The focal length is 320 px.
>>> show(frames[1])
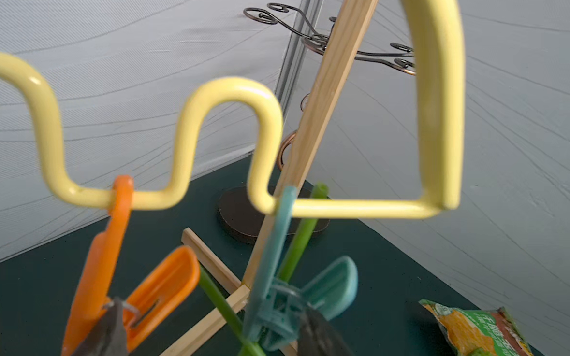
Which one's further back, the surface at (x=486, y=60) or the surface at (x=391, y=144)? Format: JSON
{"answer": "surface at (x=391, y=144)"}
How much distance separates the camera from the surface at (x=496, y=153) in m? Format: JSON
{"answer_m": 0.59}
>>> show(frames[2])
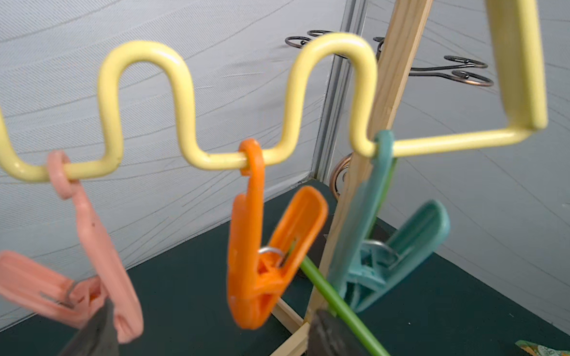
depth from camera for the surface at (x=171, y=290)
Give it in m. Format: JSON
{"answer_m": 0.48}
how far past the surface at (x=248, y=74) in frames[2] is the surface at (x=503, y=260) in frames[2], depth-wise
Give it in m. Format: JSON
{"answer_m": 0.12}
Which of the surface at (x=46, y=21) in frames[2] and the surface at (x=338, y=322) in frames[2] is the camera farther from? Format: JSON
{"answer": "surface at (x=46, y=21) in frames[2]"}
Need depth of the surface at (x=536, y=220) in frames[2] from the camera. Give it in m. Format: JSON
{"answer_m": 0.61}
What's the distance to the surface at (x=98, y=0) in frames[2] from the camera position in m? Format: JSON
{"answer_m": 0.31}
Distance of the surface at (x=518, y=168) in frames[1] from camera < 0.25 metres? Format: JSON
{"answer": false}
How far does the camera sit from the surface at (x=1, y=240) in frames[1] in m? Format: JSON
{"answer_m": 0.39}
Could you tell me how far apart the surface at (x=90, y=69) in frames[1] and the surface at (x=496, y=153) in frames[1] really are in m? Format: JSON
{"answer_m": 0.62}
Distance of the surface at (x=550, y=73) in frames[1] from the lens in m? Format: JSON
{"answer_m": 0.52}
